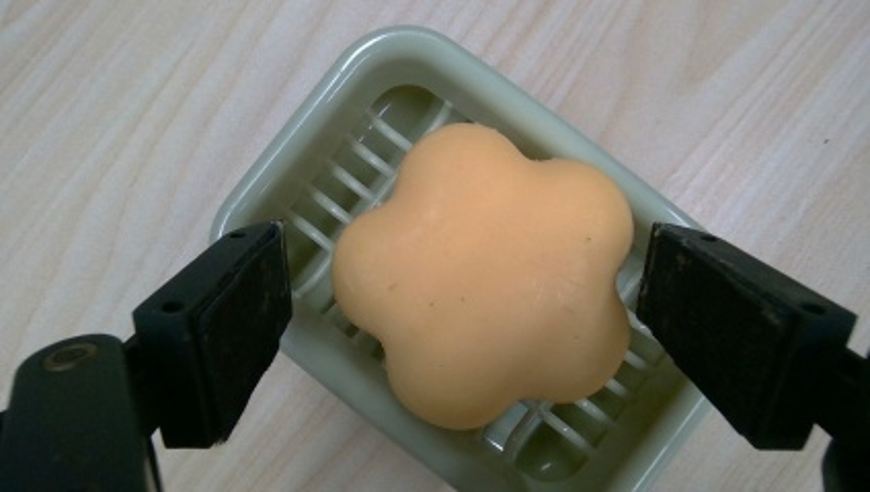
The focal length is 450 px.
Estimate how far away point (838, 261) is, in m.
0.14
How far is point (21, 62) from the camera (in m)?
0.14
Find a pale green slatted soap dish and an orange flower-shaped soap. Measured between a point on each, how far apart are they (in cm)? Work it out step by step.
Pale green slatted soap dish: pixel (407, 85), depth ~ 12.3 cm
Orange flower-shaped soap: pixel (475, 265), depth ~ 8.1 cm
Gap across the image ~ 5.1 cm
Depth gap = 12.3 - 8.1 = 4.2 cm
Distance = sqrt(gap across the image**2 + depth gap**2) = sqrt(5.1**2 + 4.2**2) = 6.6 cm
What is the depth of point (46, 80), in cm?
14.3
